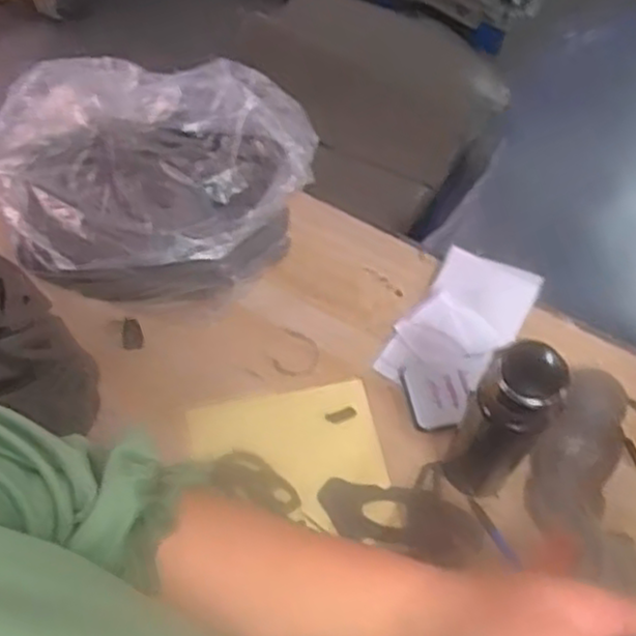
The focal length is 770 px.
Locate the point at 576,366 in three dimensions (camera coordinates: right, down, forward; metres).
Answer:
(0.305, 0.059, 0.899)

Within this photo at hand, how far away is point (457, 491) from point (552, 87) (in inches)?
41.21

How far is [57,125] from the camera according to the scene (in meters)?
0.91

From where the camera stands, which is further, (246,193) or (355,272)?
(355,272)

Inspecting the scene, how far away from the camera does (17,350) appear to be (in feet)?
2.64

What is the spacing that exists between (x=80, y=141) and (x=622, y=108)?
1.07 meters

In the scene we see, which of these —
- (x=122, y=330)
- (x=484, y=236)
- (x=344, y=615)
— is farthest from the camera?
(x=484, y=236)

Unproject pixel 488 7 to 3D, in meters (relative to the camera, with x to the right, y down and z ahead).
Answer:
(0.476, -0.855, 2.241)

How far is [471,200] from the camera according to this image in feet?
4.99

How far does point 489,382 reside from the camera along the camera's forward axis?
2.255ft

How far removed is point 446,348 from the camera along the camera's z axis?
92.1 cm

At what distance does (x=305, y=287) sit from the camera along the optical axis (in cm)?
95.8

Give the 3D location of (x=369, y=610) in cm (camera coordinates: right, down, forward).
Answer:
(2.4, 14.0, 35.3)

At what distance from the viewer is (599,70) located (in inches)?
62.31

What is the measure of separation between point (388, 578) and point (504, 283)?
65.2 cm

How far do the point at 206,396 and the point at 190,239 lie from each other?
18.0cm

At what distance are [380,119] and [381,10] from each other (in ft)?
1.96

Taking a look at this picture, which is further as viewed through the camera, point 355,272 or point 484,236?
point 484,236

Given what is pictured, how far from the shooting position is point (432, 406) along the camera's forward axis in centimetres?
85.7

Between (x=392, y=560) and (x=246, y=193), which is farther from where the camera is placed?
(x=246, y=193)

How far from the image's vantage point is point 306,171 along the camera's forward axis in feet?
2.91

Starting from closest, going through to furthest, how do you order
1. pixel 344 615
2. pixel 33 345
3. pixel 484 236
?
pixel 344 615
pixel 33 345
pixel 484 236

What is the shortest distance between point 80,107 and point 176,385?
12.96 inches
